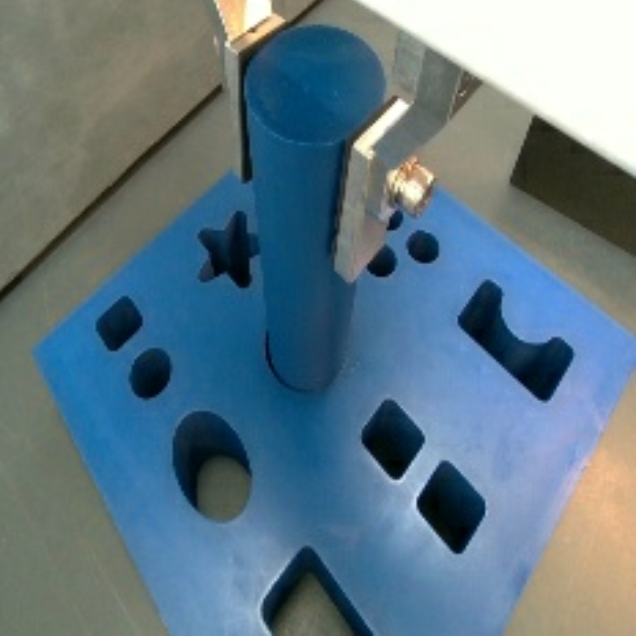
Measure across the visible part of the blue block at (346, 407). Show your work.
Actual size ≈ 26.7 cm
Edge pixels: (61, 407), (612, 407)
Size in pixels = 612 − 61 = 551 px
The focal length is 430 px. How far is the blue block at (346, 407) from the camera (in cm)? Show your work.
Distance = focal length × actual size ÷ size in pixels = 430 × 26.7 ÷ 551 = 20.8 cm
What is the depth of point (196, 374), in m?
0.22
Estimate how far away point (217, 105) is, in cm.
38.7
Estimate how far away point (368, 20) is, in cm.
43.5
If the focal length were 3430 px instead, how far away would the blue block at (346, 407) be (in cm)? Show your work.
Distance = focal length × actual size ÷ size in pixels = 3430 × 26.7 ÷ 551 = 166.2 cm
